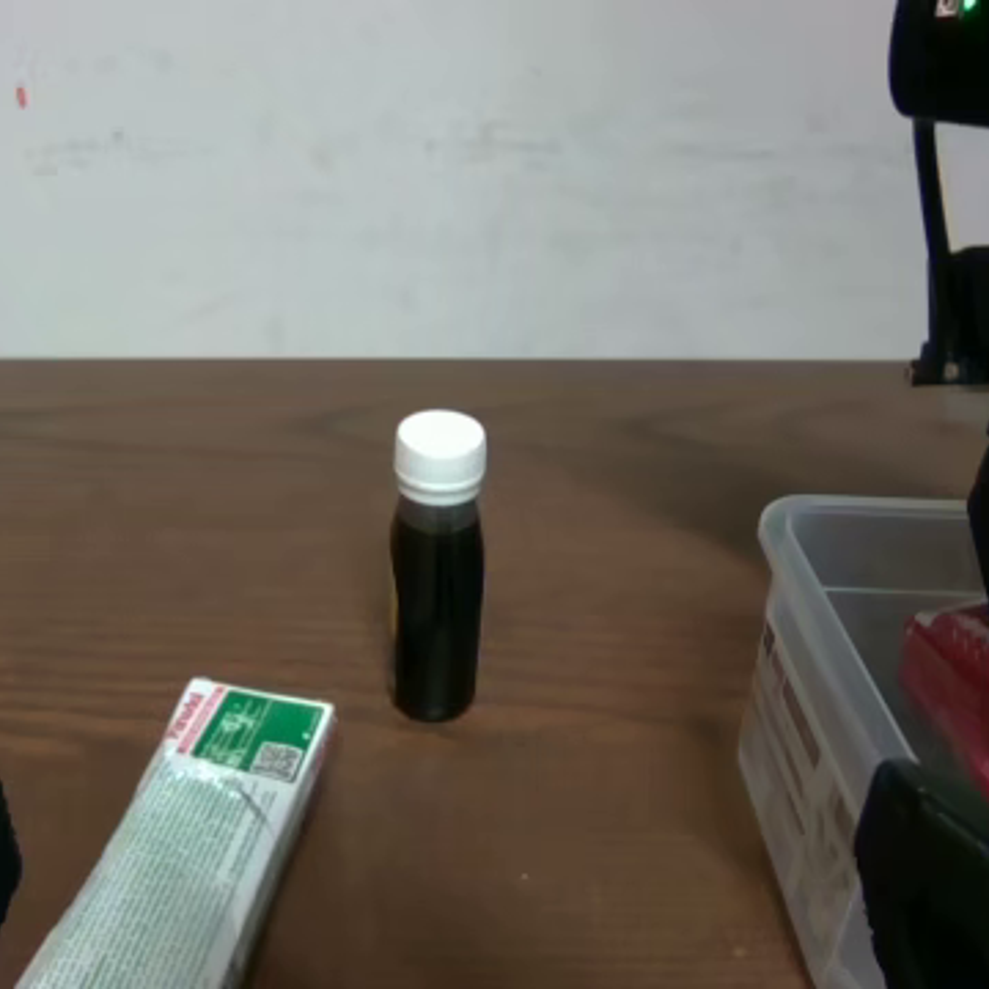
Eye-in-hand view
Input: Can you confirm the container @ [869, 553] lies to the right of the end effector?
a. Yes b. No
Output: a
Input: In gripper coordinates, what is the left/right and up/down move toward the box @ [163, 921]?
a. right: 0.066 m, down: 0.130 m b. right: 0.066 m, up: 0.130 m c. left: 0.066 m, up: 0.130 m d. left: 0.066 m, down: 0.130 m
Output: d
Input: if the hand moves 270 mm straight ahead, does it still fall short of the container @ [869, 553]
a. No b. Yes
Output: a
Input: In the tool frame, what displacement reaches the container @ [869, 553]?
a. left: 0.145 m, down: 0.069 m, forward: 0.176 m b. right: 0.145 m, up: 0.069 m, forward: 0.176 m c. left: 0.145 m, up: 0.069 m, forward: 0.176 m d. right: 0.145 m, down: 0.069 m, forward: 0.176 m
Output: d
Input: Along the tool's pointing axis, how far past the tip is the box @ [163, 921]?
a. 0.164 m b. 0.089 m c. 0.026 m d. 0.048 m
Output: b
